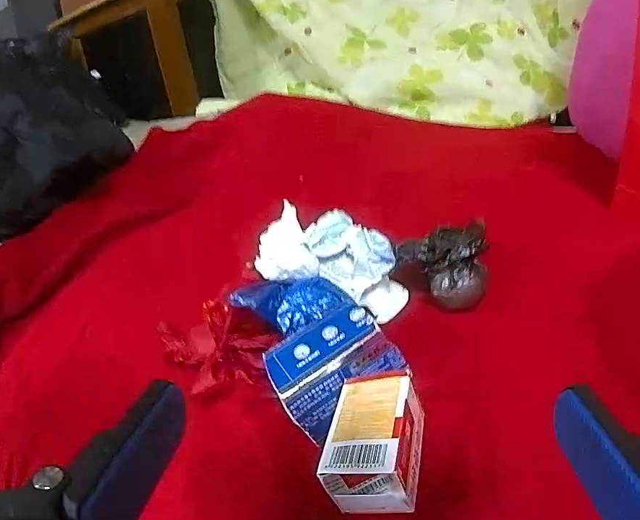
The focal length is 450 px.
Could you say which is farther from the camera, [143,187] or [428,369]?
[143,187]

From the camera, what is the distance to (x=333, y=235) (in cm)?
40.1

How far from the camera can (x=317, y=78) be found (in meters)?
0.983

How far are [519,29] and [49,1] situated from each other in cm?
445.1

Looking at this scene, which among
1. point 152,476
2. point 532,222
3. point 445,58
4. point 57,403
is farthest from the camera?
point 445,58

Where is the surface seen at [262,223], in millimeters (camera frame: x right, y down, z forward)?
(-78, -50, 603)

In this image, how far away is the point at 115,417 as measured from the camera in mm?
359

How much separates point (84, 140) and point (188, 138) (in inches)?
7.68

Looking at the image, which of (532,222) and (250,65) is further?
(250,65)

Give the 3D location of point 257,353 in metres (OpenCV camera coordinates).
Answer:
(-0.053, 0.079, 0.368)

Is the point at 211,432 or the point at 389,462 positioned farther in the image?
the point at 211,432

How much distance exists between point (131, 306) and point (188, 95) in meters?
0.771

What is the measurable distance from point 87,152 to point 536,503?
77.2 cm

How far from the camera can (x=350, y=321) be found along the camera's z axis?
1.024 feet

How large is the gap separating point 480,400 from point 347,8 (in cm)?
95.6

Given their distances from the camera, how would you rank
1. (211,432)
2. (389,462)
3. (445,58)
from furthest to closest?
(445,58), (211,432), (389,462)

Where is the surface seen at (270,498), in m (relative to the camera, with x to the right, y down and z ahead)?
(-0.037, 0.163, 0.270)

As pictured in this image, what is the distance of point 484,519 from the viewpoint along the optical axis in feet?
0.732

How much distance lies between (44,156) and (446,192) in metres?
0.632

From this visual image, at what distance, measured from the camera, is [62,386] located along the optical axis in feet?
1.318

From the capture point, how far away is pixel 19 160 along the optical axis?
0.633 metres

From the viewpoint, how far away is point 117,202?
71.0 cm

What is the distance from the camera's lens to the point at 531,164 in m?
0.590
